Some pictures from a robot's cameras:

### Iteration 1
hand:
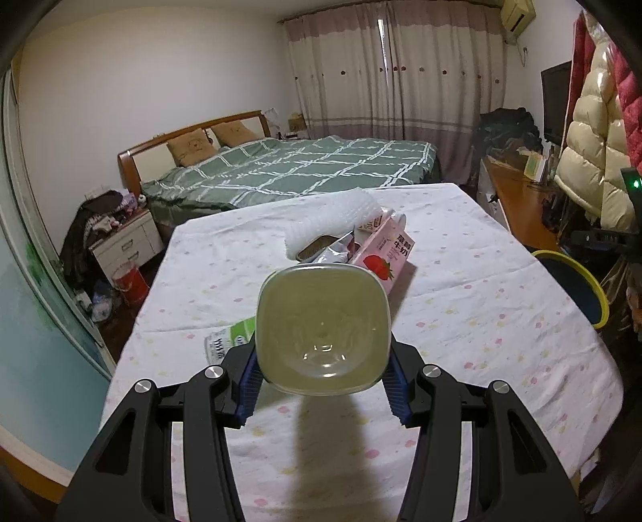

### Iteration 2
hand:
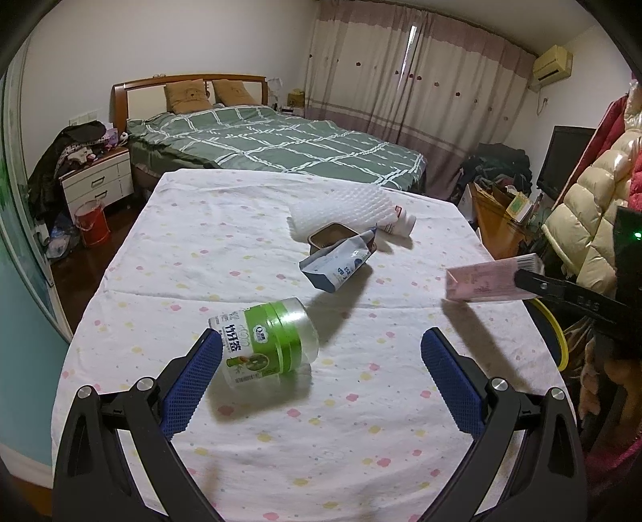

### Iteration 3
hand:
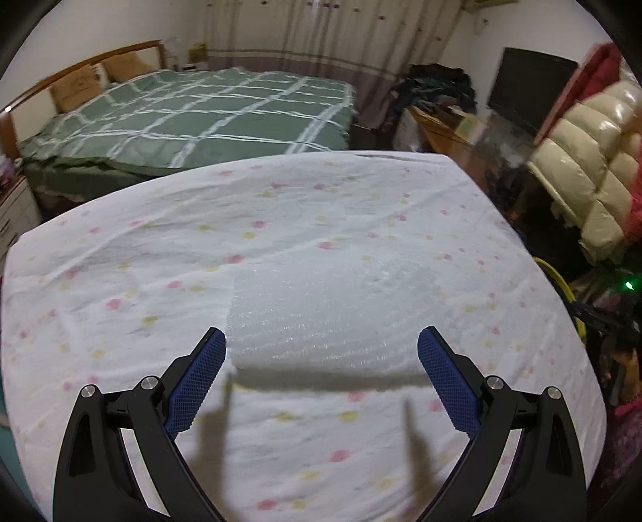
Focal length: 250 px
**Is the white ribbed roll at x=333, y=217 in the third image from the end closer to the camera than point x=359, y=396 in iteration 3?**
Nope

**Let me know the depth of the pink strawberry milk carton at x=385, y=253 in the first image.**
10.4 in

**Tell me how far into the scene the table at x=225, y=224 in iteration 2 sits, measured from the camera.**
12.4 in

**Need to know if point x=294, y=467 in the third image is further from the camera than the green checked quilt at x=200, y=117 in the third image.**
Nope

